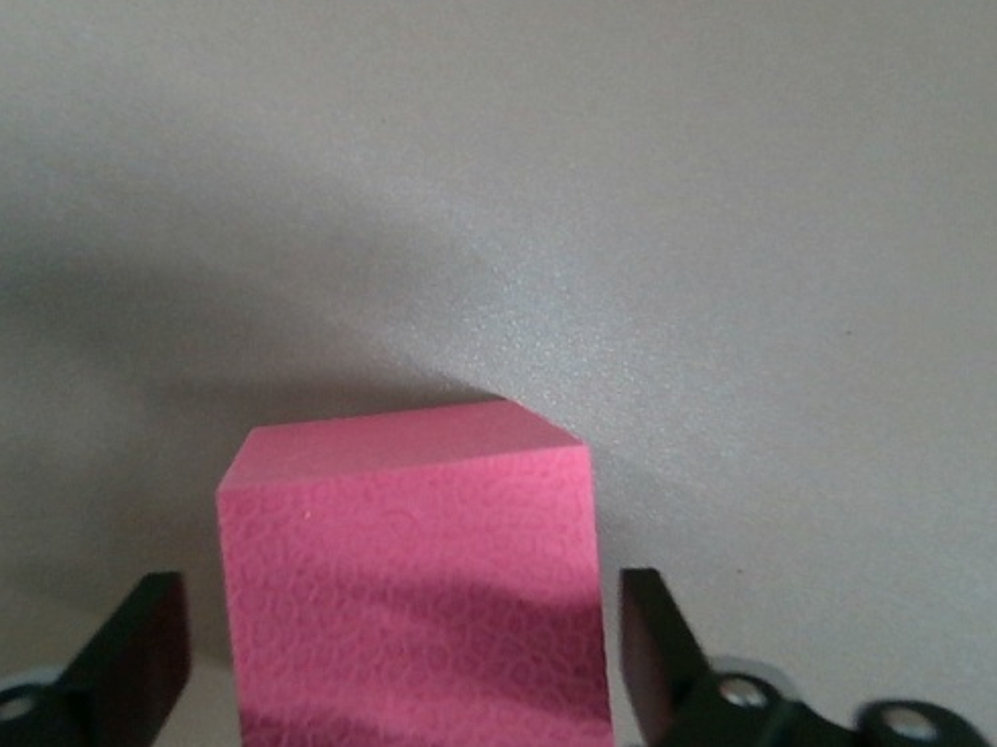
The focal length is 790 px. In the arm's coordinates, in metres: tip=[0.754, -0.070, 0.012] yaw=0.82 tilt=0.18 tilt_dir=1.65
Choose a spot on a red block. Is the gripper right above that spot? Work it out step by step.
Red block: at (415, 581)
Where the gripper would land: (406, 585)
Gap right in the picture ~ -0.002 m
Gap up in the picture ~ 0.015 m
Picture right, in the arm's axes = (cos(yaw), sin(yaw)) = (cos(0.82), sin(0.82)) = (0.682, 0.731)
Picture up, in the arm's axes = (-sin(yaw), cos(yaw)) = (-0.731, 0.682)
Move = gap right * picture right + gap up * picture up = -0.002 * (0.682, 0.731) + 0.015 * (-0.731, 0.682) = (-0.012, 0.009) m
New position = tip + move = (0.754, -0.070) + (-0.012, 0.009) = (0.742, -0.061) m
Distance to move = sqrt((-0.012)**2 + 0.009**2) = 0.015 m
Lined up (within 0.02 m)? 0.015 < 0.02, so yes
